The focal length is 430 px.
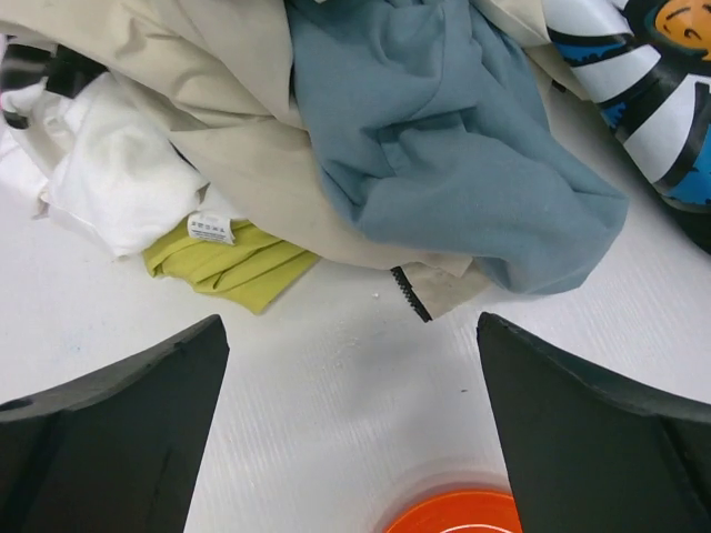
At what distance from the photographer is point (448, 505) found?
25.3cm

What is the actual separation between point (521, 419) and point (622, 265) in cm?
21.2

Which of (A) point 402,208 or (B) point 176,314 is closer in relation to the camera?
(A) point 402,208

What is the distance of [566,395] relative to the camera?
0.089m

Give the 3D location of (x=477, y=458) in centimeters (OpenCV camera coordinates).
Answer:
(7.5, 11.6, 26.9)

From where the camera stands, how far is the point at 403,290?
29.8 centimetres

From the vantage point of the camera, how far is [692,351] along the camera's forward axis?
0.260 m

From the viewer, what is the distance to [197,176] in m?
0.266

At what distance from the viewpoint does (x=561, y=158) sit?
0.213 metres

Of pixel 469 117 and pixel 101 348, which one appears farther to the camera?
pixel 101 348

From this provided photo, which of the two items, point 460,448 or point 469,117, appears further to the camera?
point 460,448

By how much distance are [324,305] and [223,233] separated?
8.4 cm

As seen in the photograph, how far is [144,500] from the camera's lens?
90mm

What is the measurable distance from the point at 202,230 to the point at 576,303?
244mm

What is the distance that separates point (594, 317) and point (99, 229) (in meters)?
0.321

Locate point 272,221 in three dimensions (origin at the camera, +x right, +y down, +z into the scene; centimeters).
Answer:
(-4.6, -2.8, 23.7)

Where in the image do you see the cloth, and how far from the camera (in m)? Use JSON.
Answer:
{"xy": [229, 265], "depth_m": 0.296}

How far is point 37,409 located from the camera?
6.9cm
